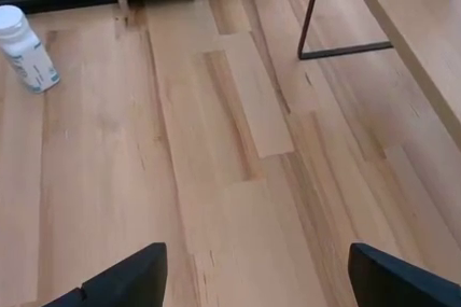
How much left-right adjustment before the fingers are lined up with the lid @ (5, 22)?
24.0 cm to the left
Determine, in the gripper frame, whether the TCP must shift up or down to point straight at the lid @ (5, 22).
up
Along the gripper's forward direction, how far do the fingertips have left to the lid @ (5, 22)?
30.1 cm
